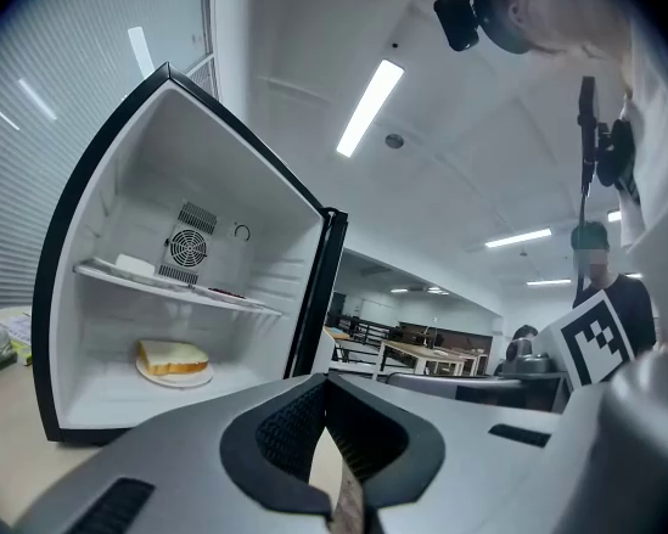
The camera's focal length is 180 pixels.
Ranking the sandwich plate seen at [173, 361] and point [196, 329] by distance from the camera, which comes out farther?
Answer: Point [196, 329]
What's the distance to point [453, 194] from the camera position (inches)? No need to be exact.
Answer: 119in
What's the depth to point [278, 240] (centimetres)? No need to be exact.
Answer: 46cm
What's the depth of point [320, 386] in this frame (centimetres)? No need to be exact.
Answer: 9cm
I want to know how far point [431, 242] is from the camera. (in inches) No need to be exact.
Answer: 149in
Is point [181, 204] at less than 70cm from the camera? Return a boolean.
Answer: True
